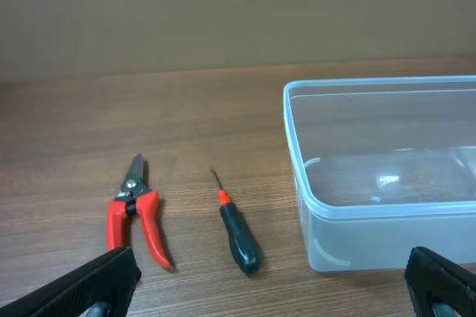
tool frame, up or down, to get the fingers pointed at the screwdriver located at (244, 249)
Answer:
down
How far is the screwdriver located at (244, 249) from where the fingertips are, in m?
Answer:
0.160 meters
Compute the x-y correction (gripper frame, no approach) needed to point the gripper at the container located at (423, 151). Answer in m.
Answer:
0.198 meters right; 0.084 meters down
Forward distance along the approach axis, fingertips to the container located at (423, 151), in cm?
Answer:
27.3 centimeters
